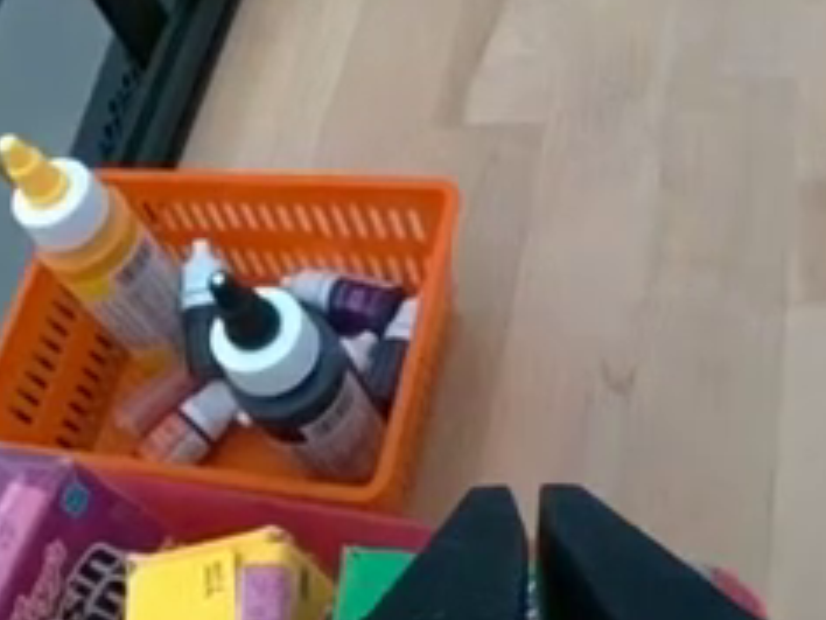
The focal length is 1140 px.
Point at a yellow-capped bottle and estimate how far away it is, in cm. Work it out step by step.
Position in the image: (103, 250)
Edge pixels: (59, 275), (130, 208)
Span in pixels = sqrt((130 - 59)**2 + (275 - 208)**2) = 98 px
Real span ~ 3.1 cm
Depth = focal length * real span / span in pixels = 1140 * 3.1 / 98 = 36.1 cm
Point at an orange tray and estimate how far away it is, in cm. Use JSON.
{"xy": [358, 225], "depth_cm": 38.8}
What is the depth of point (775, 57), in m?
0.427
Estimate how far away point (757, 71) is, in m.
0.425
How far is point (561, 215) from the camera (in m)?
0.417
